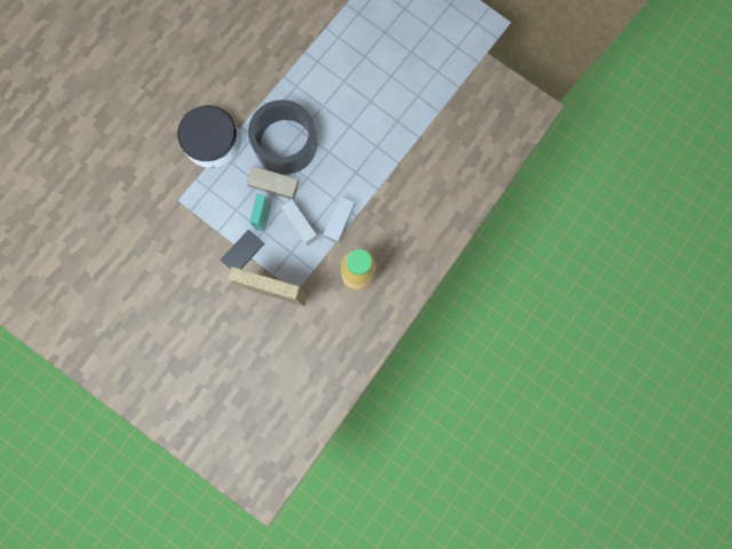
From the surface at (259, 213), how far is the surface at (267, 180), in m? 0.07
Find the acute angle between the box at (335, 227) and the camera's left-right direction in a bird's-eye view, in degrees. 68
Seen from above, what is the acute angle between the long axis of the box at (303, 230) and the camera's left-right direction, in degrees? 55
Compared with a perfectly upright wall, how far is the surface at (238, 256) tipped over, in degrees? 90
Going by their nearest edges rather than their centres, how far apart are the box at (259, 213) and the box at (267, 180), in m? 0.02
